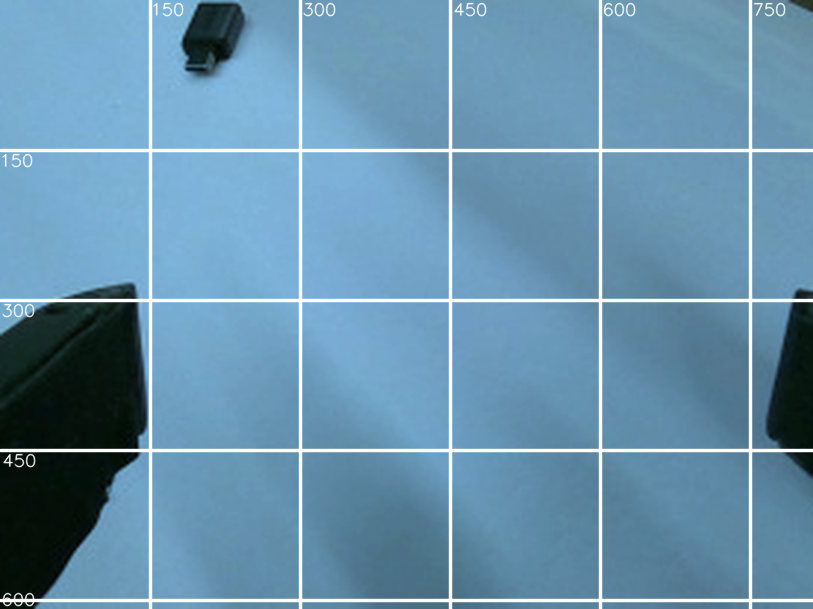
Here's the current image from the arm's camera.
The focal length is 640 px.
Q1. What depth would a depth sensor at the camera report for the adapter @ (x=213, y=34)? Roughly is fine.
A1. 19 cm.

